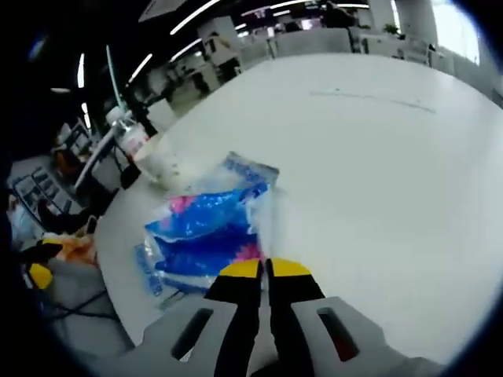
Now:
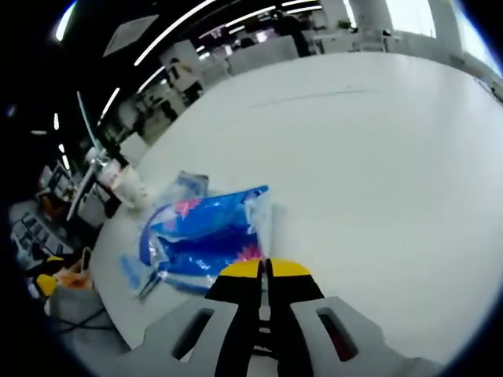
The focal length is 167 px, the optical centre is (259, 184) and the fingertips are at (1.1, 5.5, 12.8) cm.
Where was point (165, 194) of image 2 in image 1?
[208, 179]
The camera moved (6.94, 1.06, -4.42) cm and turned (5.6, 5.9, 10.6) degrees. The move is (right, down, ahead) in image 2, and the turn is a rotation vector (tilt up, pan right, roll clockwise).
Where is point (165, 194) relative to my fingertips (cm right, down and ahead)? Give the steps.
Same point in image 1: (208, 179)
Lens distortion: too large to triangulate
Depth by eye: about 26.4 cm
Right of the camera: about -16.8 cm
Down from the camera: about 1.8 cm
Offset = (right, down, depth) - fingertips = (-16.8, 1.8, 26.4) - (1.1, 5.5, 12.8) = (-17.9, -3.7, 13.6) cm
If I closed now, would that point be between the fingertips? no
